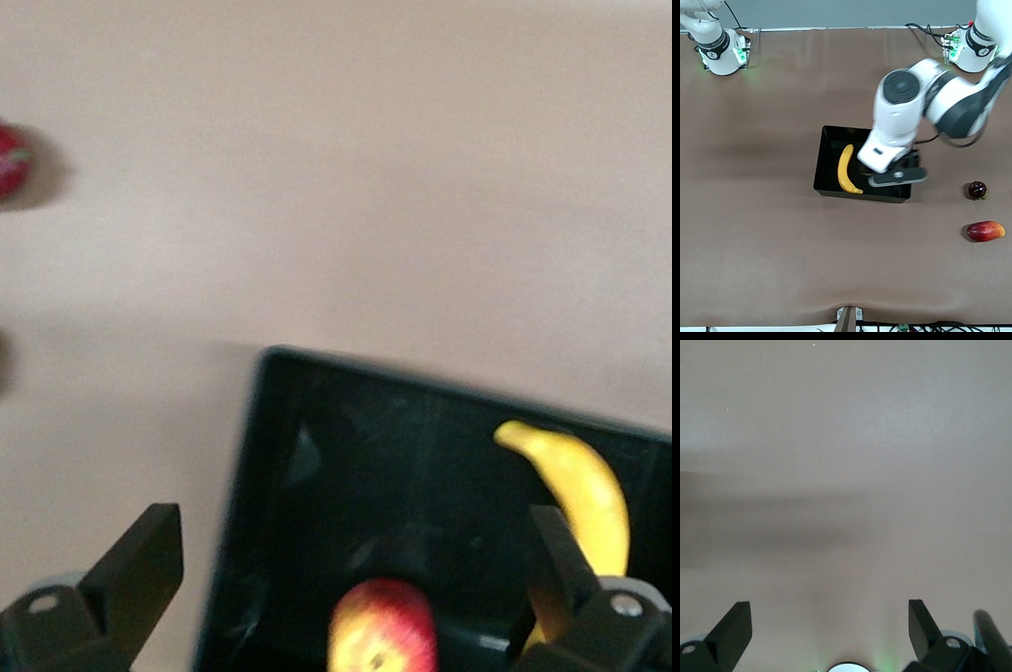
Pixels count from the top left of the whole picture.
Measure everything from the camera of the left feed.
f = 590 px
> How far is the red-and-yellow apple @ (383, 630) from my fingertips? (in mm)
roughly 236 mm
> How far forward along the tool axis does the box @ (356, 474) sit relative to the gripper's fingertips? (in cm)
25.4 cm more.
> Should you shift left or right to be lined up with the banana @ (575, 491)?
From what I can see, right.
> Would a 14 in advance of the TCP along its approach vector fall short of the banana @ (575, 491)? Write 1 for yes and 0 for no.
0
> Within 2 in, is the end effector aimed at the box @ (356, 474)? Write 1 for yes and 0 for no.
0
